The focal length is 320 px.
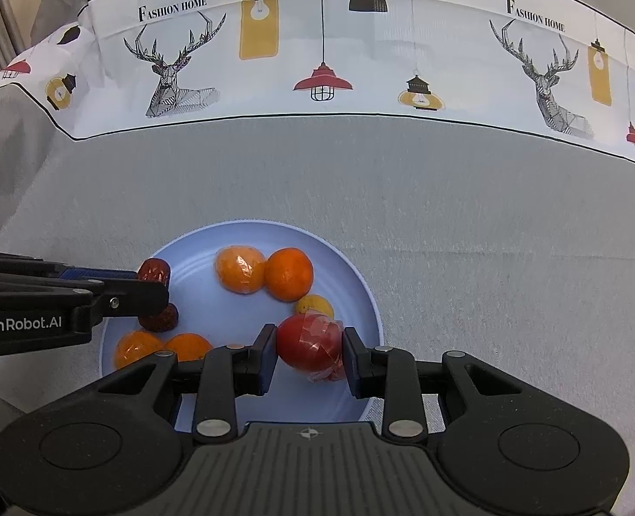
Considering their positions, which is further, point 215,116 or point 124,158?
point 215,116

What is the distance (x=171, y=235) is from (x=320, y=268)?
152 mm

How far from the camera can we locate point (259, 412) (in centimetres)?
19.5

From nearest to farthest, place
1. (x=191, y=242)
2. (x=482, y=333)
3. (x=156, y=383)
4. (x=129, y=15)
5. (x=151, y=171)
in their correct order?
1. (x=156, y=383)
2. (x=482, y=333)
3. (x=191, y=242)
4. (x=151, y=171)
5. (x=129, y=15)

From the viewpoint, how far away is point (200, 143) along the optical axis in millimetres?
370

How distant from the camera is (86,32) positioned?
0.386m

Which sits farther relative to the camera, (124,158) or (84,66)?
(84,66)

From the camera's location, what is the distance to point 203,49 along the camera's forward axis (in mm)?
424

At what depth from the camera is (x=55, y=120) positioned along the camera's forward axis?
0.368 meters

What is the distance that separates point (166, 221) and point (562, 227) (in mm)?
413

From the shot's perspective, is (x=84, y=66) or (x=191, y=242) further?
(x=84, y=66)

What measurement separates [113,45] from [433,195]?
0.595 m

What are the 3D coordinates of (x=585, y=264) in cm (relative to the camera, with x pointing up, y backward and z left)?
(-0.7, -24.8, -27.3)

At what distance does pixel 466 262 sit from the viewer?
0.258 metres

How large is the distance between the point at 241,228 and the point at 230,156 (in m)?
0.137

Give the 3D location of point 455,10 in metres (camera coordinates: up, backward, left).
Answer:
(0.384, -0.363, -0.217)

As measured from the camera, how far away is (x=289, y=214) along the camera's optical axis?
0.971ft

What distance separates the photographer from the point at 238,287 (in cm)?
23.3

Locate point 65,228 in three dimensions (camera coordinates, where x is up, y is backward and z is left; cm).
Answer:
(3.5, -30.0, 29.9)

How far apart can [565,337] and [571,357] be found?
1.9 cm

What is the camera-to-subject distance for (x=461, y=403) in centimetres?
6.7

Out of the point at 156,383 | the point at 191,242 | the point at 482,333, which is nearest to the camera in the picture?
the point at 156,383

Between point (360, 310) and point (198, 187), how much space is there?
0.218m
